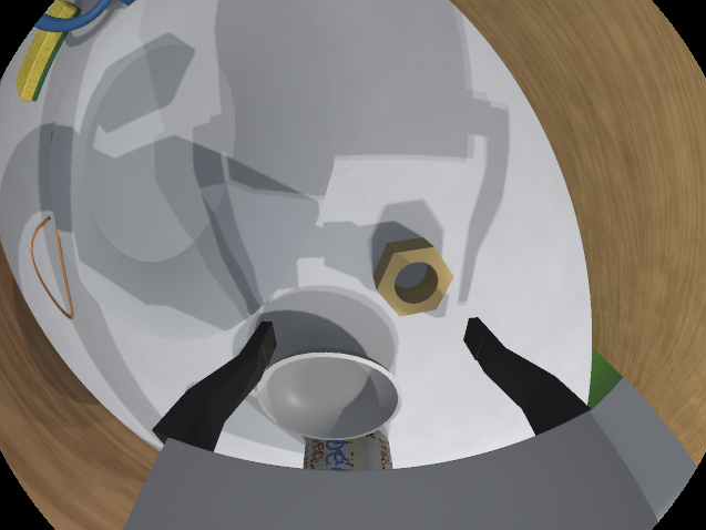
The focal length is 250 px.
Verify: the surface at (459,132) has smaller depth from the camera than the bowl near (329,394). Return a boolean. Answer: true
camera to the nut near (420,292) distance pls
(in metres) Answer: 0.121
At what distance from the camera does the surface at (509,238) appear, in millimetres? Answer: 121
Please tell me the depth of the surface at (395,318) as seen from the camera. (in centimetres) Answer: 13.6
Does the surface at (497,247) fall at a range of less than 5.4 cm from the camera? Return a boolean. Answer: false
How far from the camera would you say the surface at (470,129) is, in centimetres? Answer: 10.1
